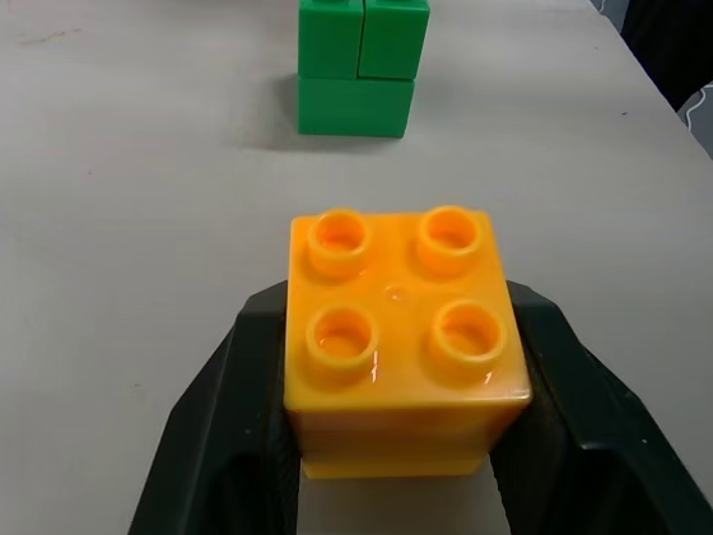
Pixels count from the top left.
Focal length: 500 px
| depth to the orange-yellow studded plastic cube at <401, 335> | 7.0 cm |
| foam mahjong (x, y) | no foam mahjong in this image |
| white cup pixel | not visible |
